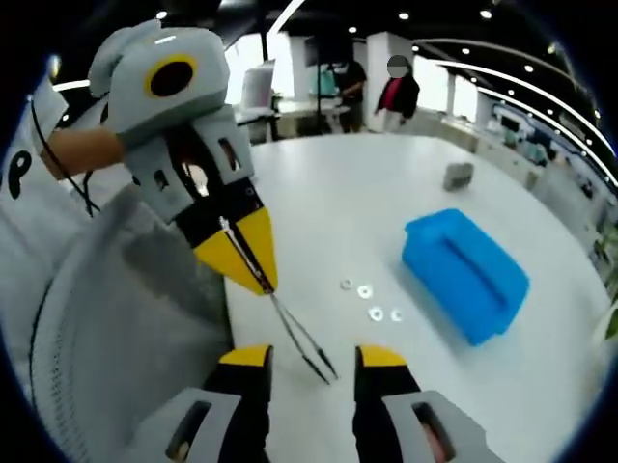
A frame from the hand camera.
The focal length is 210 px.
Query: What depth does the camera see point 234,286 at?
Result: 23.4 centimeters.
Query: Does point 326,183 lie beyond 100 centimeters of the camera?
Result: Nope.
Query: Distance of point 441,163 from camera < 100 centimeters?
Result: Yep.
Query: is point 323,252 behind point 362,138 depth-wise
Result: Nope.
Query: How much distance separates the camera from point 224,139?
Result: 10.9 centimeters.
